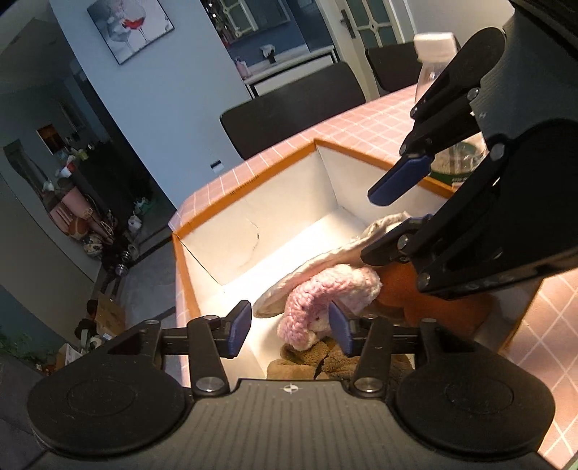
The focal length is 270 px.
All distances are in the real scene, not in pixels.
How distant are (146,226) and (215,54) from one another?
73.30 inches

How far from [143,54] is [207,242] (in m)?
1.802

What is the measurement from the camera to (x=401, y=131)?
48.7 centimetres

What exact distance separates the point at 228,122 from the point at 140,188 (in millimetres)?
3116

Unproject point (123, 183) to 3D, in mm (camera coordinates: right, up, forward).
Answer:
(-2174, 732, 2810)

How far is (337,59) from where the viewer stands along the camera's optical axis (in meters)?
1.755

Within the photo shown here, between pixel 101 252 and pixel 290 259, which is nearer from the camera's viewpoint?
pixel 290 259

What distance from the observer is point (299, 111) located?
26.78 inches

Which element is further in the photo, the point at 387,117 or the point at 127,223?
the point at 127,223

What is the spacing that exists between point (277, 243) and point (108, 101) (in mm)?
1881

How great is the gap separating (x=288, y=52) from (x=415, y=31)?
1462mm

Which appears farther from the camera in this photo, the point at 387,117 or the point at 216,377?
the point at 387,117

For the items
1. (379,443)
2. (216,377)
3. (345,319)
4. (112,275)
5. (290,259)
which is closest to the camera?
(379,443)

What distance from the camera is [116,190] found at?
261.9 centimetres

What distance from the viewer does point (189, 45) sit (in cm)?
132.9

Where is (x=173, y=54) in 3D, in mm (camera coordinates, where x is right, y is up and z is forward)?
(-817, 1244, 1323)

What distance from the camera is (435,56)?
13.3 centimetres

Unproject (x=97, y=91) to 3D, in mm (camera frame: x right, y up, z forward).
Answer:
(-1369, 1037, 1251)

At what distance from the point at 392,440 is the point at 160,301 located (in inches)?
71.23

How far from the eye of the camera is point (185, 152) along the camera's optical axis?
5.753ft

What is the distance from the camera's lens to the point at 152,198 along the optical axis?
10.005ft

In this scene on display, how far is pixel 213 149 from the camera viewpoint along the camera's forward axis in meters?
1.815

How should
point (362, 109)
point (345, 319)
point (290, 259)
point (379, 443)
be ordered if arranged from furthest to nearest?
point (362, 109) → point (290, 259) → point (345, 319) → point (379, 443)
